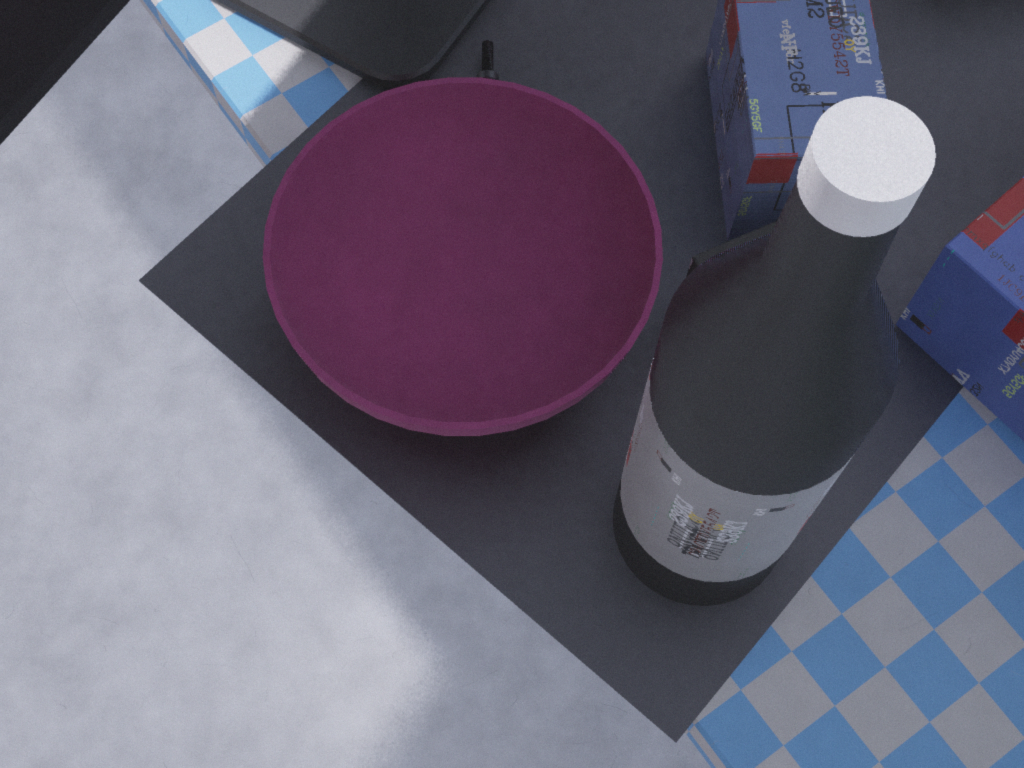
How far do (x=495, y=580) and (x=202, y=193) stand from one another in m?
0.99

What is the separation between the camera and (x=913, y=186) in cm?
33.1

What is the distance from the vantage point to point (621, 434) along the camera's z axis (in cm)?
62.8

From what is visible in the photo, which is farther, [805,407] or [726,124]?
[726,124]

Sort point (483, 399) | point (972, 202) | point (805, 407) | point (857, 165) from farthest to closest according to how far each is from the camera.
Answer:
point (972, 202) > point (483, 399) > point (805, 407) > point (857, 165)

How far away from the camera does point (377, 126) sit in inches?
24.97

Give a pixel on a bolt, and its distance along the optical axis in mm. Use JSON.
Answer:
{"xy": [487, 61], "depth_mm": 697}

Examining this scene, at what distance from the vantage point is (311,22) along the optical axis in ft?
2.30

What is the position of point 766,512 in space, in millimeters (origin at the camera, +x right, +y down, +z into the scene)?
(88, 44, 476)

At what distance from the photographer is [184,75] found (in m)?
1.55

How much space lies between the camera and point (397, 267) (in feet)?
2.15

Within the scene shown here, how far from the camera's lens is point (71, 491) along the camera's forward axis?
53.28 inches

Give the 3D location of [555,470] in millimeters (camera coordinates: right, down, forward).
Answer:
(20, 39, 620)

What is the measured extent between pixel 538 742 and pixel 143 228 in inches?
26.64

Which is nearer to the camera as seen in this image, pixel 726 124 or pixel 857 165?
pixel 857 165

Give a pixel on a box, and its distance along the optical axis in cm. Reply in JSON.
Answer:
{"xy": [781, 92], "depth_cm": 61.2}

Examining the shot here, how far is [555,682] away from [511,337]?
71.4 centimetres

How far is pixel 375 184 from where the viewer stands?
649mm

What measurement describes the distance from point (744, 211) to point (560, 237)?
0.284 ft
